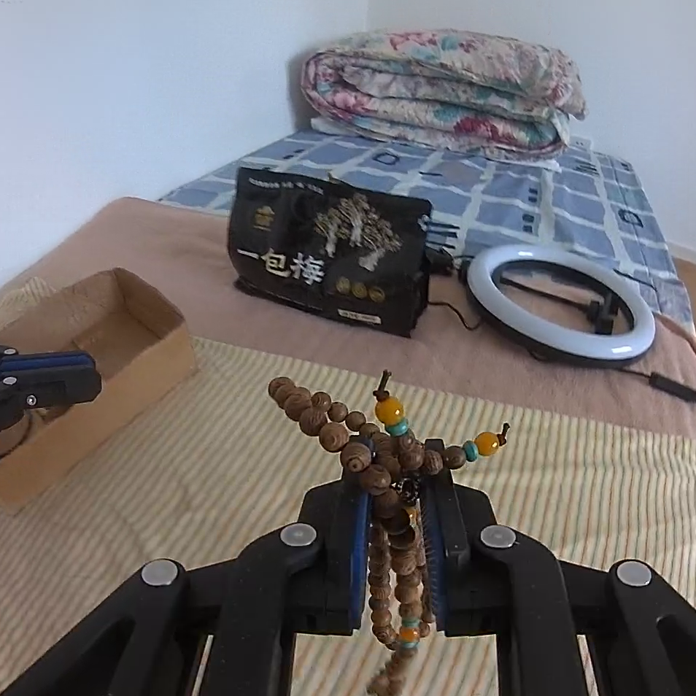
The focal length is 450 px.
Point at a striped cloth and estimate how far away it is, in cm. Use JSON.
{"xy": [211, 468], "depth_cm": 33.5}
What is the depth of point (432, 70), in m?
0.985
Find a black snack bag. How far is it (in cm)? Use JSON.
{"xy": [338, 251], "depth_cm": 47.0}
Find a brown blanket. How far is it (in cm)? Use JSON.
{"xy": [175, 248], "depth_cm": 61.0}
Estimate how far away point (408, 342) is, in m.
0.480
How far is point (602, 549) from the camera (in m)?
0.289
